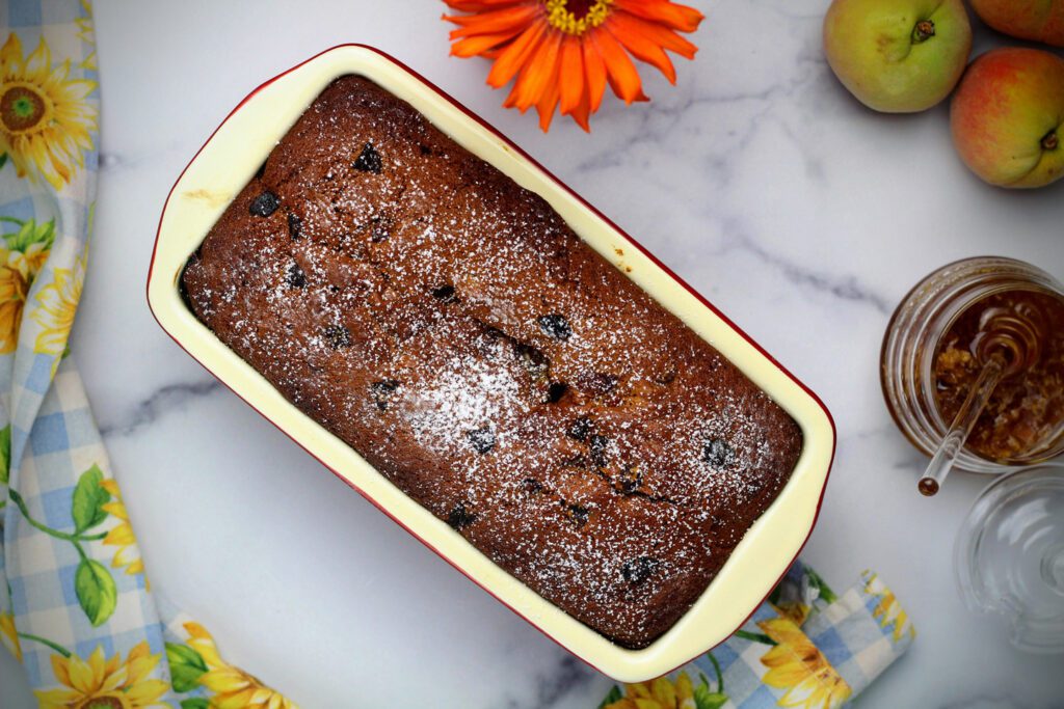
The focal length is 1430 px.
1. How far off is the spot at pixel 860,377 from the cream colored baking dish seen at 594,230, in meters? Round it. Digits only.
0.15
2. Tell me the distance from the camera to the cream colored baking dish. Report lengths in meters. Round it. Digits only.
0.57
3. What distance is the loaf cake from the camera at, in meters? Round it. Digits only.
0.57
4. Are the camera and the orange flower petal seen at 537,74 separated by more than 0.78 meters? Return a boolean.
False
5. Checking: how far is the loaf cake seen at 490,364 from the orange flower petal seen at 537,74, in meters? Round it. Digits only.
0.12
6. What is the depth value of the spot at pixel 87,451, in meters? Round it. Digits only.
0.64
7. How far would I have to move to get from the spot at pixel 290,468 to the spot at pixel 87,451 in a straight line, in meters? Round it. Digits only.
0.09
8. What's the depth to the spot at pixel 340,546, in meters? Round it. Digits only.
0.65
